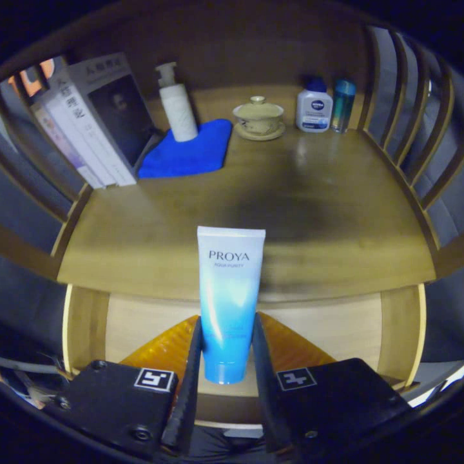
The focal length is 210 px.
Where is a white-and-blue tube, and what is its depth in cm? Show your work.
Position in the image: (229, 302)
Edges: (200, 305), (256, 308)
Size in the image = √((256 - 200)² + (308 - 305)²) = 56 px
Real size ≈ 3.4 cm
Distance from the camera = focal length · real size / size in the image = 210 · 3.4 / 56 = 12.8 cm
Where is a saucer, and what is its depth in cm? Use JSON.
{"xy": [260, 138], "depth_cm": 30.2}
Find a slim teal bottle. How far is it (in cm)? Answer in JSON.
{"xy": [343, 103], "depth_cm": 24.9}
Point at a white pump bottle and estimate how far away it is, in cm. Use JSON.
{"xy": [178, 106], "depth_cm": 26.5}
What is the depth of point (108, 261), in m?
0.227
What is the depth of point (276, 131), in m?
0.298
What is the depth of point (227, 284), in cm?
11.6
